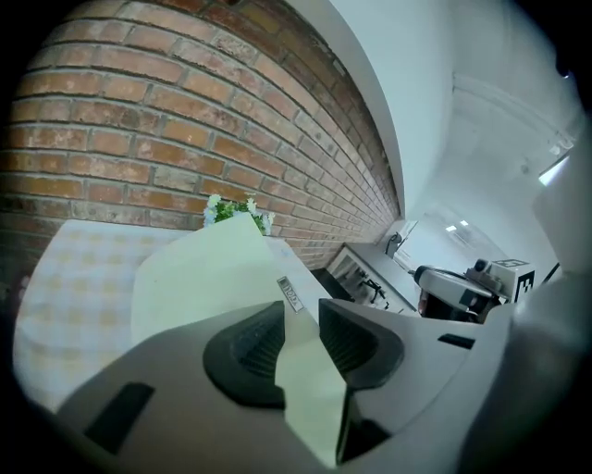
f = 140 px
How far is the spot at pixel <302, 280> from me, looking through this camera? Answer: 470 mm
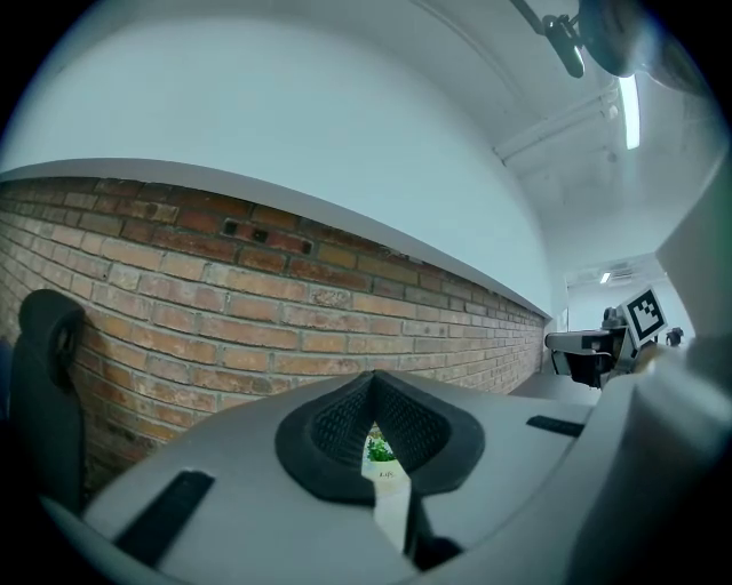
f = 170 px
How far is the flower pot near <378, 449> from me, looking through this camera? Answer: 336 mm
